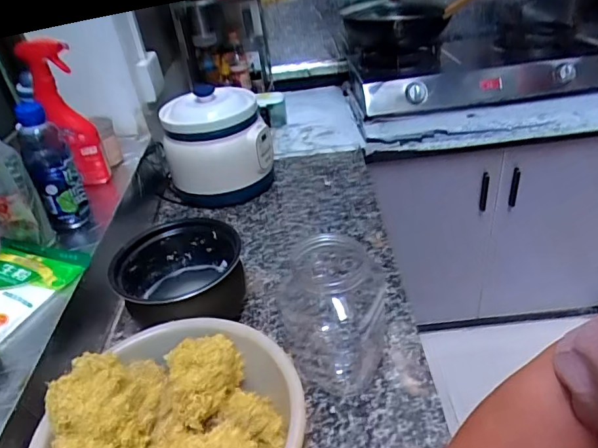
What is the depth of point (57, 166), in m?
0.747
